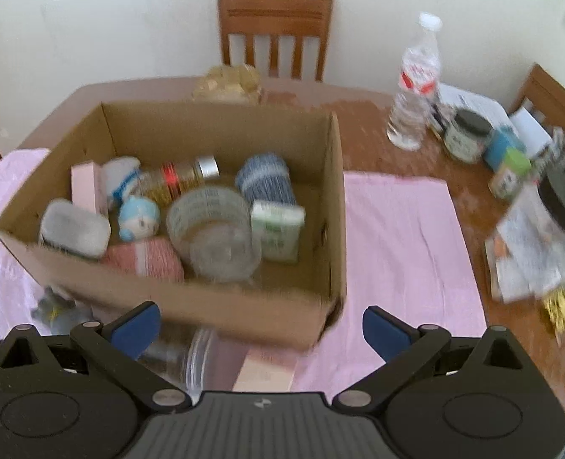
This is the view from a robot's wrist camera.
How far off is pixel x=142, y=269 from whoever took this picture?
Roughly 0.256 metres from the viewpoint.
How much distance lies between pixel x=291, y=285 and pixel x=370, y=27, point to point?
Best guess: 1.031 metres.
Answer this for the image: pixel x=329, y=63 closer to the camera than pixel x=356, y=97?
no
